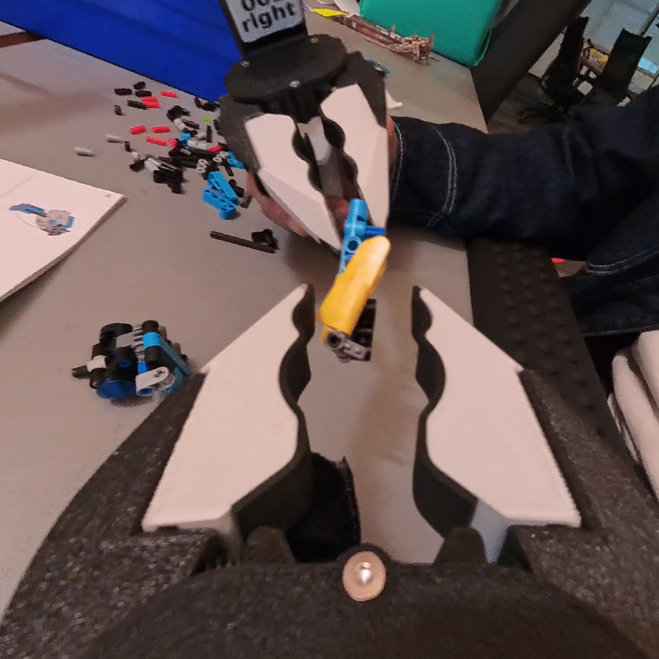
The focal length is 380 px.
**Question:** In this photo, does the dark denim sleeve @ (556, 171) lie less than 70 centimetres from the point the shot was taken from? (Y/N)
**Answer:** Y

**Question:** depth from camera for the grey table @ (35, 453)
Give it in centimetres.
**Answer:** around 17.9 centimetres

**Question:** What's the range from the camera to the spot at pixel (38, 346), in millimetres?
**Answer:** around 212 millimetres

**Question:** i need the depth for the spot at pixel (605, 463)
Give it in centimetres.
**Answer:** around 6.6 centimetres

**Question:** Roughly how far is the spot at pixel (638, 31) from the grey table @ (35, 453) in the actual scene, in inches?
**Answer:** around 275.7 inches

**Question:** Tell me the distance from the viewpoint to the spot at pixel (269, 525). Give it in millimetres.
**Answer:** around 71 millimetres

